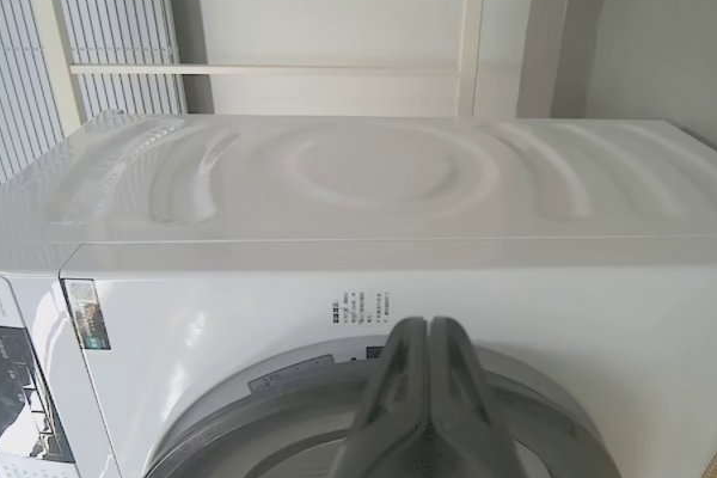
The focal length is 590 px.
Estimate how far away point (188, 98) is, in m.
1.155
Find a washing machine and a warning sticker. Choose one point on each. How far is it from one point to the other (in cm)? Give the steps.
Washing machine: at (166, 295), depth ≈ 42.6 cm
Warning sticker: at (362, 307), depth ≈ 43.8 cm
Gap in the image plane ≈ 14.1 cm
Depth gap = 43.8 - 42.6 = 1.2 cm
Distance = √(gap in the image plane² + depth gap²) = √(14.1² + 1.2²) = 14.2 cm
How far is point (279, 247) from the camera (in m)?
0.450
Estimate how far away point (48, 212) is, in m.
0.498
